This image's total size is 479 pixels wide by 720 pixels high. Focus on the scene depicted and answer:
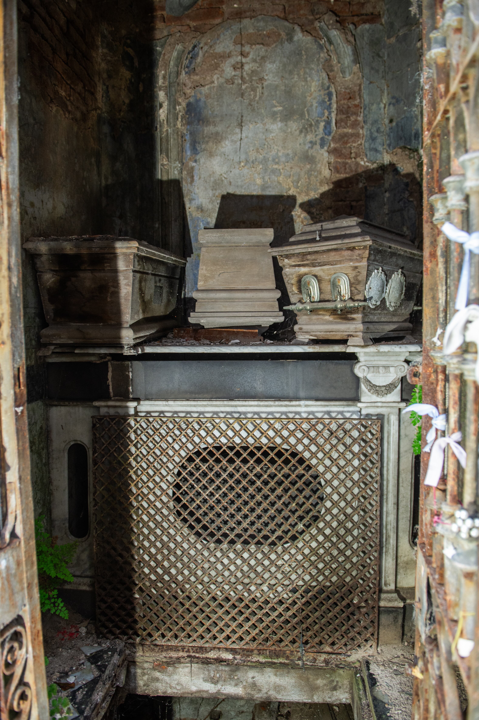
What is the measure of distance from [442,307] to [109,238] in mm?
2076

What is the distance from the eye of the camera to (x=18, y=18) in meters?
2.90

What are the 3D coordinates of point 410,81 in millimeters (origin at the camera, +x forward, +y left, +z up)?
(3826, -1537, 2506)

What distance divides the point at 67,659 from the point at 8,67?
337cm

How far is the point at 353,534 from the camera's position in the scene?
9.91ft

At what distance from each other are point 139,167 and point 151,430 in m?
2.72

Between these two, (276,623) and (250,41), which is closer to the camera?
(276,623)

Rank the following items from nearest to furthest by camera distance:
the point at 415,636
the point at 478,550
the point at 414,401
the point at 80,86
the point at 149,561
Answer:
the point at 478,550 < the point at 415,636 < the point at 414,401 < the point at 149,561 < the point at 80,86

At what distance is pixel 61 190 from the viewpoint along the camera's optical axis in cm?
345

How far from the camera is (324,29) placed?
3980 millimetres

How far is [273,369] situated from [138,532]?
61.3 inches

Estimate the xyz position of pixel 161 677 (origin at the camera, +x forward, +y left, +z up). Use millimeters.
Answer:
(3078, 566, -2302)

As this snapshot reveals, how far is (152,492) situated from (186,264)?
2228 millimetres

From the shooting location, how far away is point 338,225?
288 centimetres

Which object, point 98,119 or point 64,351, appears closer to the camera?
point 64,351

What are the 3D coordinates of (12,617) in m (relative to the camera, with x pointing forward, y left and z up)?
(1.48, 0.79, -0.90)

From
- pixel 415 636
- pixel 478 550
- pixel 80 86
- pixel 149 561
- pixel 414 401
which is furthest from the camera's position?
pixel 80 86

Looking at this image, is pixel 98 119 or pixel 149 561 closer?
pixel 149 561

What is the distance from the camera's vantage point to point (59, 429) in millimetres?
3225

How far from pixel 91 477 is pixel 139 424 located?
0.57 meters

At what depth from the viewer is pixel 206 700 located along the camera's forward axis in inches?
143

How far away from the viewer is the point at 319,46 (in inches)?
158

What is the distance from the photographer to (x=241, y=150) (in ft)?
13.7
